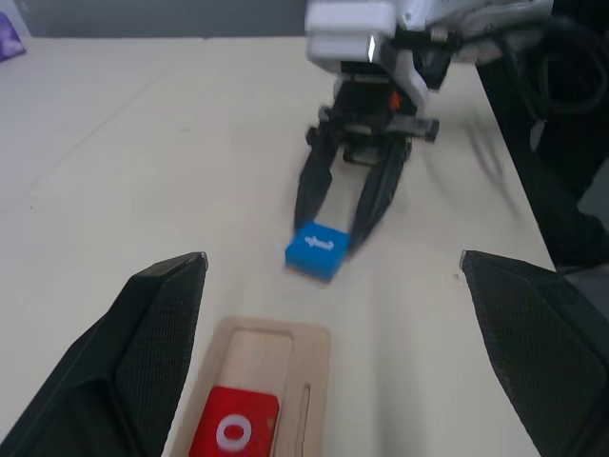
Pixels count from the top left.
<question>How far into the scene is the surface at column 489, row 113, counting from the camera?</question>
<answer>approximately 40.2 cm</answer>
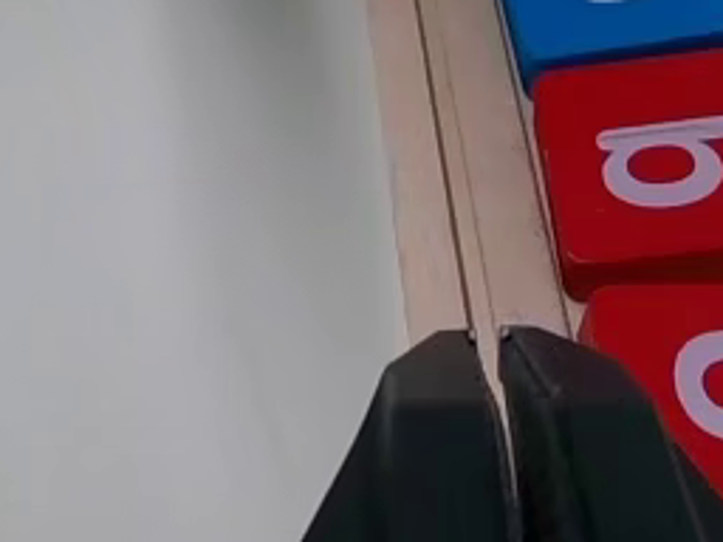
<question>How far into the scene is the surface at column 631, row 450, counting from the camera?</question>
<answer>approximately 7.3 cm</answer>
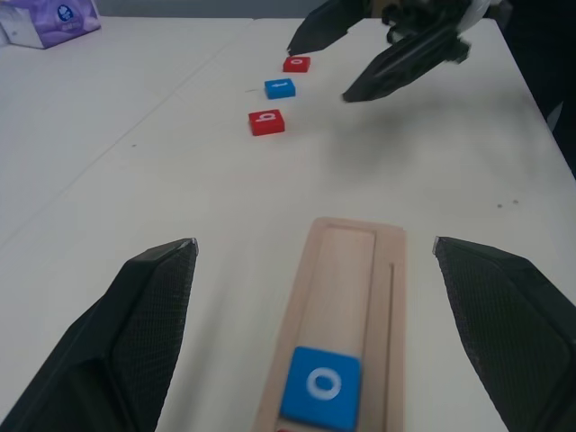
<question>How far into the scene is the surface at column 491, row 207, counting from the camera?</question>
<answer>approximately 26.1 cm</answer>
